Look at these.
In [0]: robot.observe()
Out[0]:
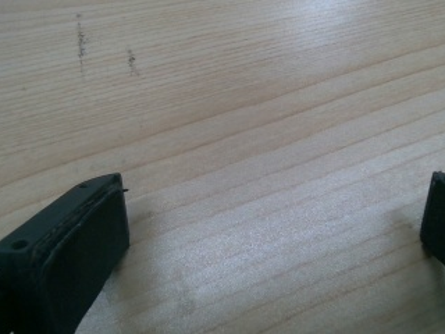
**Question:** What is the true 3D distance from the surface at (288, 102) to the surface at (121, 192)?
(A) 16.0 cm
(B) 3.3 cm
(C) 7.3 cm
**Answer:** C

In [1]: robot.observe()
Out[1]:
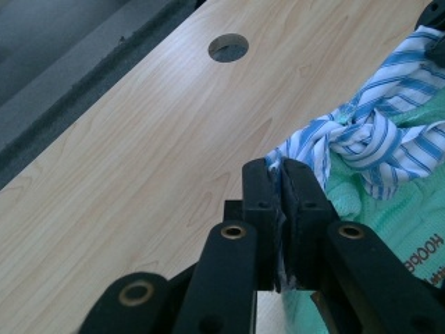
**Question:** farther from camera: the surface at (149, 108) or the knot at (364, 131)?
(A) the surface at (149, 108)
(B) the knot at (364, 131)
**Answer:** A

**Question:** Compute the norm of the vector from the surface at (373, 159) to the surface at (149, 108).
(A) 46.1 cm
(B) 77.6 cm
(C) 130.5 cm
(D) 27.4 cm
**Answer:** D

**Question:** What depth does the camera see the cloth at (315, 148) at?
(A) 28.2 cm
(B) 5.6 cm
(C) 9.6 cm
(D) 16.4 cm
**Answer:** C

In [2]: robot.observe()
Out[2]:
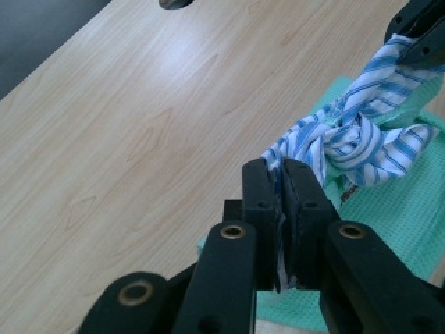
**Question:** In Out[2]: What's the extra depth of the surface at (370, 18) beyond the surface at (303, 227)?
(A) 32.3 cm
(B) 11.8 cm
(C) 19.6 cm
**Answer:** C

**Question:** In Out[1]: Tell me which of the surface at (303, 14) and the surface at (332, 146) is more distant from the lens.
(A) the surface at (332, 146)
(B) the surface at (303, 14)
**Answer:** B

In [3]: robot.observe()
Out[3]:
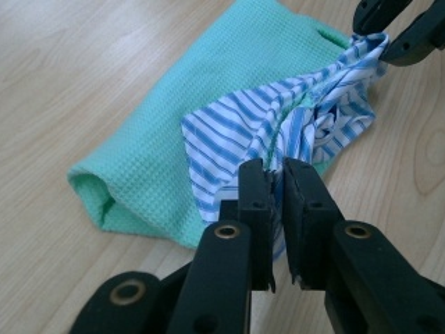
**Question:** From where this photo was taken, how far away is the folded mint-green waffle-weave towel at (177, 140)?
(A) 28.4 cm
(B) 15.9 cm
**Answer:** B

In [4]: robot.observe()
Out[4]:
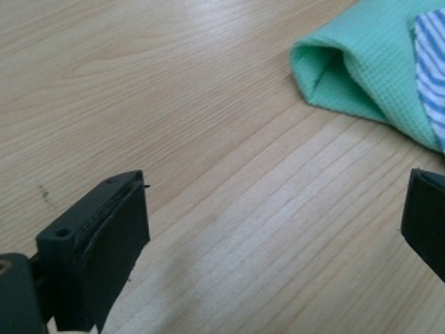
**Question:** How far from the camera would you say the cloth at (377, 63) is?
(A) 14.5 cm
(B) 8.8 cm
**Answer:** A

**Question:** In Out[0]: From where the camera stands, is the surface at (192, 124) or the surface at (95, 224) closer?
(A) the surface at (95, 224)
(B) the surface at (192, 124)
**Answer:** A

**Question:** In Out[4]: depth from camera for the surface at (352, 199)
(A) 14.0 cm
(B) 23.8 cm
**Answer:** A

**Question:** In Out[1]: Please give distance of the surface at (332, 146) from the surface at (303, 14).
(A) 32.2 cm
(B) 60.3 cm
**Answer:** A

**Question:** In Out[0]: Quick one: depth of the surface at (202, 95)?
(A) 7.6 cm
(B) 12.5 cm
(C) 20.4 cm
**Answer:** B

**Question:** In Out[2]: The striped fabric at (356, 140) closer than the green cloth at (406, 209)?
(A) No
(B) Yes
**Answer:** B

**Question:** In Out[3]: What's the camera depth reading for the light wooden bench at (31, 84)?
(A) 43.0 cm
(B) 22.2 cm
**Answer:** B

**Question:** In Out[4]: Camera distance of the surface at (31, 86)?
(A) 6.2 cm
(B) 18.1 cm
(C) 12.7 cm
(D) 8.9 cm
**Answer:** B

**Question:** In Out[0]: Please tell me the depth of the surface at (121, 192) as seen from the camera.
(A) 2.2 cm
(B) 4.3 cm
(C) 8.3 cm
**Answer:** C

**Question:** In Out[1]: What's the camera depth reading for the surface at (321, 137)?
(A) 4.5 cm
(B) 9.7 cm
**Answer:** B

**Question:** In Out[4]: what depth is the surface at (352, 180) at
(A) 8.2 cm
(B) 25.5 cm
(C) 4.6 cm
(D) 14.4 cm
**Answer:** D

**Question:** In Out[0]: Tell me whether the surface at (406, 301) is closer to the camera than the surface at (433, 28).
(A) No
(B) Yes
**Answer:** B

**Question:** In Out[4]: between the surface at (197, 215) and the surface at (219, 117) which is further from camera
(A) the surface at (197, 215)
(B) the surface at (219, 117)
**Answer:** B

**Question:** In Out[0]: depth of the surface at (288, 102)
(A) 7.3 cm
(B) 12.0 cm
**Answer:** B

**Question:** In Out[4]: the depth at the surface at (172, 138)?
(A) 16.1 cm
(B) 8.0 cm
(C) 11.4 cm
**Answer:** A

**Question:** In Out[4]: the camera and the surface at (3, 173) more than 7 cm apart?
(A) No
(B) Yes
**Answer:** B

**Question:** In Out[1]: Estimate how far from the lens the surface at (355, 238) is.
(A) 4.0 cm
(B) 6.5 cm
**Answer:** B

